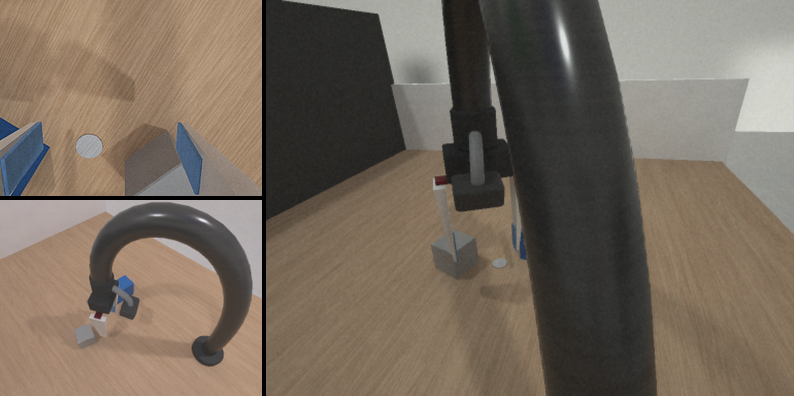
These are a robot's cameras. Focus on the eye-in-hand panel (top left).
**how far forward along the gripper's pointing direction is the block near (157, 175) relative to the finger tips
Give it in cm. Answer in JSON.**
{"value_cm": 1.6}

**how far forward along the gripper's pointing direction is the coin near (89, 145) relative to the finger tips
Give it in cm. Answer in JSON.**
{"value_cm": 5.8}

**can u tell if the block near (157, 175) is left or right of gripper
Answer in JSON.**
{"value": "right"}

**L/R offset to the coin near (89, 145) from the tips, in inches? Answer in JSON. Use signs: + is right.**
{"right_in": -1.0}

